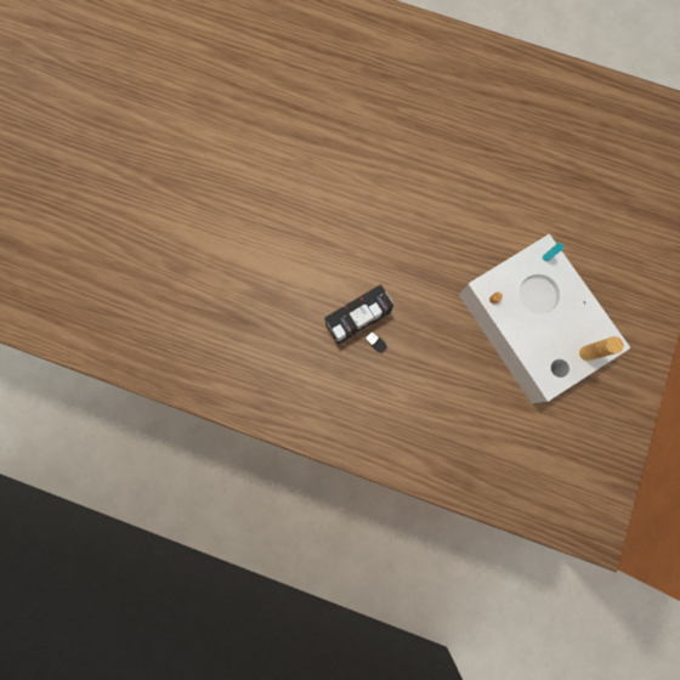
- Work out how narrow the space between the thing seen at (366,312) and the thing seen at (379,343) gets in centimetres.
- 1.0 centimeters
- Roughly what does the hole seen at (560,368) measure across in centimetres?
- 2.4 centimeters
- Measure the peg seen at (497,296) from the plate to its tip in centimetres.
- 1.7 centimeters
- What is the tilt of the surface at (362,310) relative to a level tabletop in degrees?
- 0°
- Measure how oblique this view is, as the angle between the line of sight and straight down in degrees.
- 9°
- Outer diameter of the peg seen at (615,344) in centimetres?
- 2.0 centimeters
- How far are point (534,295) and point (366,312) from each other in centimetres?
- 22.1 centimeters
